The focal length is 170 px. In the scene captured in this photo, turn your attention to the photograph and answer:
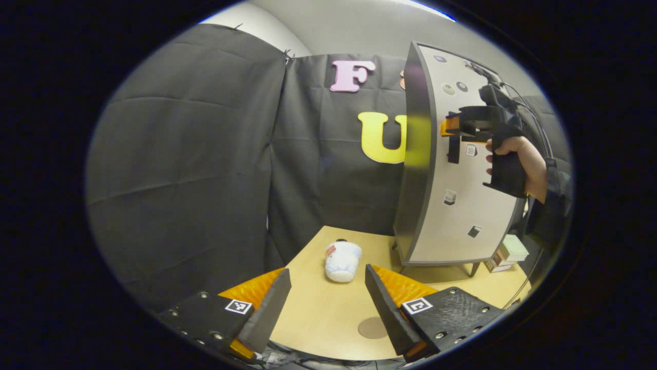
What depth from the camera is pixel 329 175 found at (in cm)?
94.6

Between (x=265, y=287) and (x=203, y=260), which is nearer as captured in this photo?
(x=265, y=287)

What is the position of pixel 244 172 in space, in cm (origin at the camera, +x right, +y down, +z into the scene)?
(-43.6, -9.3, 77.9)

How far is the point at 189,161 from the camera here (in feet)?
1.646

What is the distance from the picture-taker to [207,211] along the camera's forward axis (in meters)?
0.603

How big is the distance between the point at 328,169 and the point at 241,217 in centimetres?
57.7

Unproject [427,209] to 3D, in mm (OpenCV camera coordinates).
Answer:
(270, 67, 380)

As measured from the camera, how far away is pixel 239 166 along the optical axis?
29.34 inches

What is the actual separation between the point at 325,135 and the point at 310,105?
0.854 feet

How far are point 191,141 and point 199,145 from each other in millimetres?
49

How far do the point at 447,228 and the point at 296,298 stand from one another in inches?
20.46

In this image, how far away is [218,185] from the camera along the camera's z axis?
2.132 feet

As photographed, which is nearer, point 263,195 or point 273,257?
point 263,195

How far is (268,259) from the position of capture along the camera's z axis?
98.6 cm

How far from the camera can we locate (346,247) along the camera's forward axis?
55.7 cm

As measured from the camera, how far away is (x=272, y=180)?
97.2 centimetres

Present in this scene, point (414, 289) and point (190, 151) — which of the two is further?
point (190, 151)

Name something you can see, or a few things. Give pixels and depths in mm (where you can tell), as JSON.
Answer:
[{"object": "cabinet", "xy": [414, 154], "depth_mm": 520}, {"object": "table", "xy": [308, 329]}]
